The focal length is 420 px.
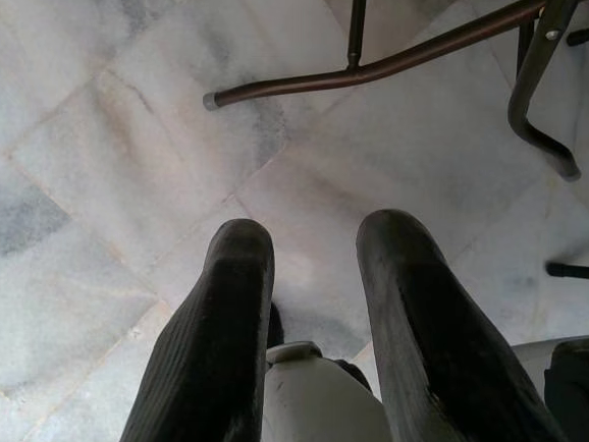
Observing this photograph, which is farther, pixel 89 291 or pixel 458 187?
pixel 458 187

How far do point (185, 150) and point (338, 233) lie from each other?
0.275m

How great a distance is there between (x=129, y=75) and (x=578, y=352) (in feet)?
2.176

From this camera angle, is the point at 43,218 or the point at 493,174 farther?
the point at 493,174

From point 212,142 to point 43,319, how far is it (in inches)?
14.46

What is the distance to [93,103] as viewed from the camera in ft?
2.057

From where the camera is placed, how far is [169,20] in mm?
646

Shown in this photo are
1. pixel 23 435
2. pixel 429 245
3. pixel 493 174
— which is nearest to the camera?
pixel 429 245

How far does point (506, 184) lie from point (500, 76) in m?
0.190

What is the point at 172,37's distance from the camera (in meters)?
0.646

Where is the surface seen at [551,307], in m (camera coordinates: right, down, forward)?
(0.443, 0.149, 0.715)

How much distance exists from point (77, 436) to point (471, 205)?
2.351ft

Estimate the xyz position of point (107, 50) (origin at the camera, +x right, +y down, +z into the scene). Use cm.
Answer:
(-29.1, -26.5, 63.3)

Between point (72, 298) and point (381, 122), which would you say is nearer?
point (72, 298)

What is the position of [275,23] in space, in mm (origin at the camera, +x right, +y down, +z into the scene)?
(-31, -321, 668)

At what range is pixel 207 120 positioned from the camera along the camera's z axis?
0.648 metres

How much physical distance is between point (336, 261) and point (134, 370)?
352mm

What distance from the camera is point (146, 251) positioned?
627mm

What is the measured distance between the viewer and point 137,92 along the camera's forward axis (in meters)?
0.636

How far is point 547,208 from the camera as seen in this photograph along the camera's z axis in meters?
0.722

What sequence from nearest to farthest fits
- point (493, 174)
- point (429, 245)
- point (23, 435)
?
point (429, 245) → point (23, 435) → point (493, 174)

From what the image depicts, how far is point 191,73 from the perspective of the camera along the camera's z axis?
0.647m

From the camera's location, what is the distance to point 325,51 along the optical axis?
0.678 meters
